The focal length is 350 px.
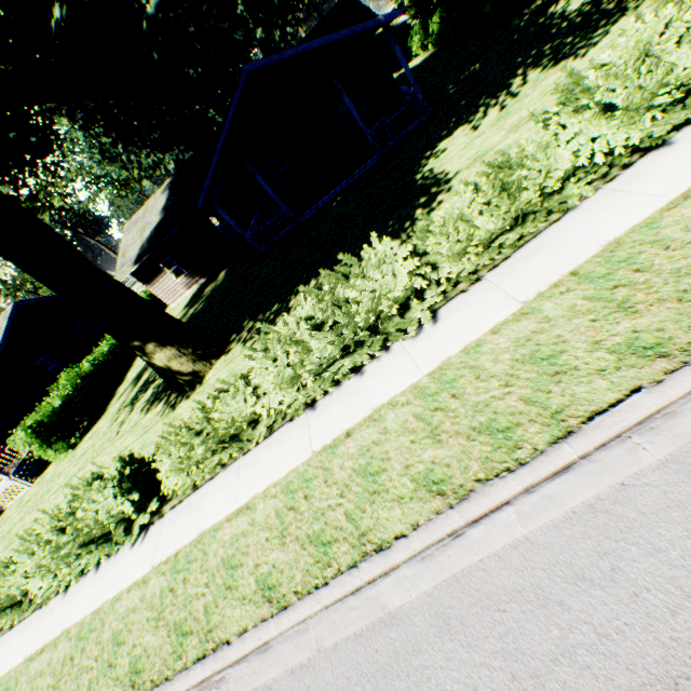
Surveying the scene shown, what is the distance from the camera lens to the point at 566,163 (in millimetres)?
5602

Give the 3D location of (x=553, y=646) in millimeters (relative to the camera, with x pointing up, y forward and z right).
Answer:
(-2381, 2736, 1646)

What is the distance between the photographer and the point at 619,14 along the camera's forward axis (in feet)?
31.1

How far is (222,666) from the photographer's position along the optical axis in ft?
14.4

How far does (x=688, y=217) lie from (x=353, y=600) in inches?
239

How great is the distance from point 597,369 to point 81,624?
9939 mm

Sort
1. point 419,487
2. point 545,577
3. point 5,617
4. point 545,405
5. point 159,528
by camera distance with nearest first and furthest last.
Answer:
point 545,577 < point 545,405 < point 419,487 < point 159,528 < point 5,617

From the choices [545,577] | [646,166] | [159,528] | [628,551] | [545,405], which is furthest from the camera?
[159,528]

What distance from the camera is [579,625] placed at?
272 cm

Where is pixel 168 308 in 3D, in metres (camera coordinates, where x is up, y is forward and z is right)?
(2.86, 26.48, -13.53)

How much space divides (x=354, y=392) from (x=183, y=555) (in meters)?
4.23

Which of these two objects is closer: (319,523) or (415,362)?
(319,523)

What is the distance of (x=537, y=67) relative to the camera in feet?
35.3

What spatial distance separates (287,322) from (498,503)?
4640 mm

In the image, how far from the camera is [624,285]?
165 inches

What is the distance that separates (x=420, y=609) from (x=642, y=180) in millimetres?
6412

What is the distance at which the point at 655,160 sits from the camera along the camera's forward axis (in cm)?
516

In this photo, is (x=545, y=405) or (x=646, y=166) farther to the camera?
(x=646, y=166)

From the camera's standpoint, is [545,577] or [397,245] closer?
[545,577]

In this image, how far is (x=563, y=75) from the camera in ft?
30.3

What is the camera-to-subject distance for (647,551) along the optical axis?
9.02 ft

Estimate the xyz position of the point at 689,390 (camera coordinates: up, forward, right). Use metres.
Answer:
(-0.42, 3.22, 3.21)

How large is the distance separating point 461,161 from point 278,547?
34.0ft
